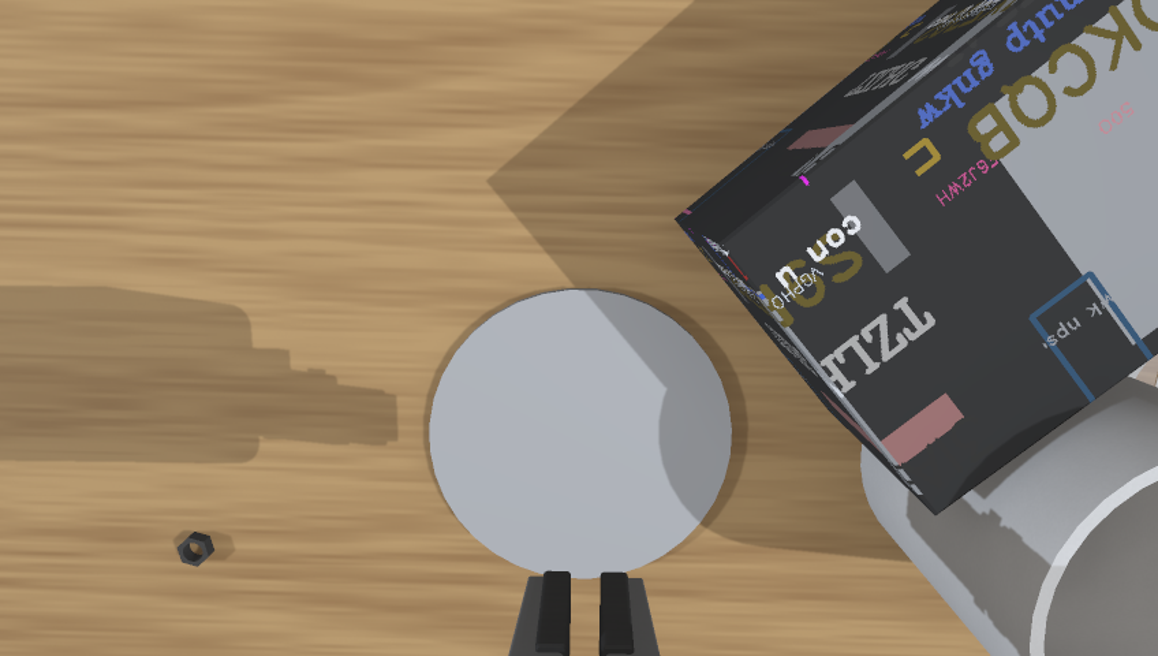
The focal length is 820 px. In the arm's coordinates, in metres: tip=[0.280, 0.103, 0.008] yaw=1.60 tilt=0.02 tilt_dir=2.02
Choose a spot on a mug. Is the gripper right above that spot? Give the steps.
Mug: at (1038, 532)
Spot straight below the gripper: (583, 450)
Gap right in the image ~ 0.099 m
Gap up in the image ~ 0.016 m, ignoring height (the point only appears below the landing spot because of the viewpoint)
Image right, in the arm's axes = (cos(yaw), sin(yaw)) = (cos(1.60), sin(1.60)) = (-0.029, 1.000)
Image up, in the arm's axes = (-sin(yaw), cos(yaw)) = (-1.000, -0.029)
Move = gap right * image right + gap up * image up = 0.099 * (-0.029, 1.000) + 0.016 * (-1.000, -0.029) = (-0.019, 0.099) m
New position = tip + move = (0.280, 0.103) + (-0.019, 0.099) = (0.261, 0.202) m
Length of the move = sqrt((-0.019)**2 + 0.099**2) = 0.101 m
Lined up (within 0.02 m)? 0.101 >= 0.02, so no
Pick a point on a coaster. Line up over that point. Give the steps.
Coaster: at (581, 432)
Spot straight below the gripper: (583, 450)
Gap right in the image ~ -0.001 m
Gap up in the image ~ 0.006 m
Image right, in the arm's axes = (cos(yaw), sin(yaw)) = (cos(1.60), sin(1.60)) = (-0.029, 1.000)
Image up, in the arm's axes = (-sin(yaw), cos(yaw)) = (-1.000, -0.029)
Move = gap right * image right + gap up * image up = -0.001 * (-0.029, 1.000) + 0.006 * (-1.000, -0.029) = (-0.006, -0.001) m
New position = tip + move = (0.280, 0.103) + (-0.006, -0.001) = (0.274, 0.102) m
Length of the move = sqrt((-0.006)**2 + (-0.001)**2) = 0.006 m
Lined up before the move (within 0.02 m)? 0.006 < 0.02, so yes
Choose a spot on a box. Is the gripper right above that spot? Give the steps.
Box: at (959, 233)
Spot straight below the gripper: (583, 450)
Gap right in the image ~ 0.080 m
Gap up in the image ~ 0.080 m
Image right, in the arm's axes = (cos(yaw), sin(yaw)) = (cos(1.60), sin(1.60)) = (-0.029, 1.000)
Image up, in the arm's axes = (-sin(yaw), cos(yaw)) = (-1.000, -0.029)
Move = gap right * image right + gap up * image up = 0.080 * (-0.029, 1.000) + 0.080 * (-1.000, -0.029) = (-0.082, 0.078) m
New position = tip + move = (0.280, 0.103) + (-0.082, 0.078) = (0.198, 0.181) m
Length of the move = sqrt((-0.082)**2 + 0.078**2) = 0.113 m
Lined up (within 0.02 m)? 0.113 >= 0.02, so no
